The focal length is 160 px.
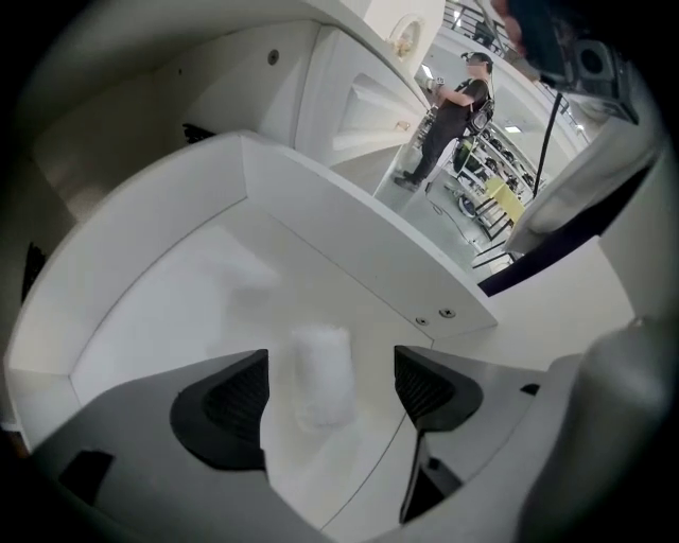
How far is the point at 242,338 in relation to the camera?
11.2 centimetres

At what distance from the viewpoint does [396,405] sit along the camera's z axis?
0.394 feet

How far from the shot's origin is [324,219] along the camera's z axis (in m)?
0.126

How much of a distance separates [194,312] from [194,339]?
2.3 centimetres

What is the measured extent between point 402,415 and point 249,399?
0.467 feet

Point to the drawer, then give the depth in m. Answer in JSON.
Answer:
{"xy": [319, 229], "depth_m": 0.137}

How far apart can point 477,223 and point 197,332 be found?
2.846 meters

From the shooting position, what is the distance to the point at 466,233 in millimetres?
1610

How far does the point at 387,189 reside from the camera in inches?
55.77

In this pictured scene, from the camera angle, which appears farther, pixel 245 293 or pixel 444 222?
pixel 444 222

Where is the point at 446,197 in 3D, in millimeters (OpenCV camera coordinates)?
(1495, -1025, 1842)

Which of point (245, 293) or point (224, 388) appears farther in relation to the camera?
point (245, 293)

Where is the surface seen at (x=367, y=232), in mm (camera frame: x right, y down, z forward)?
(22, -28, 112)

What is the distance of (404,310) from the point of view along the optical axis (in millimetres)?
145

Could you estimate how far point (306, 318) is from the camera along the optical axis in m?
0.132

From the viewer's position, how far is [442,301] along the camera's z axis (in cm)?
11.3

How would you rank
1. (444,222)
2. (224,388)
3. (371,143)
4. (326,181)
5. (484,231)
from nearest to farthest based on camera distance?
(224,388) < (326,181) < (371,143) < (444,222) < (484,231)

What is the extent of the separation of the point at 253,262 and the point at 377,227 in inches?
4.43
